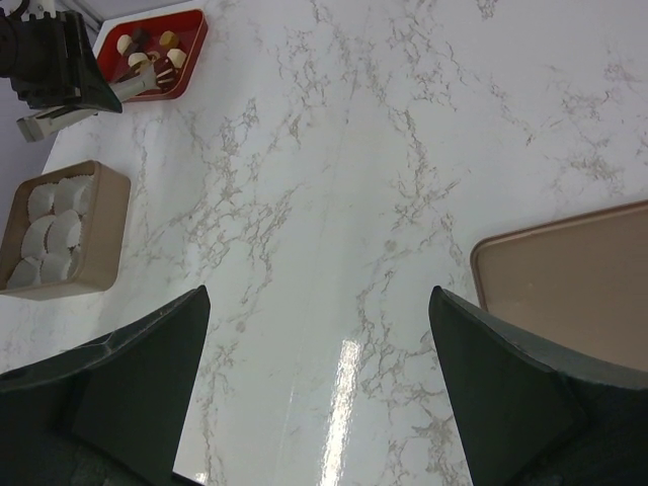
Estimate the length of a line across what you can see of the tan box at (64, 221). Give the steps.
Physical span ≈ 19.9 cm
Edges: (53, 297), (73, 166)
Apparent span = √((73 − 53)² + (297 − 166)²) = 133 px
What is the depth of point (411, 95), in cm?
46.1
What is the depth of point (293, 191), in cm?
48.4
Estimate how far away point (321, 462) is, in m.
0.376
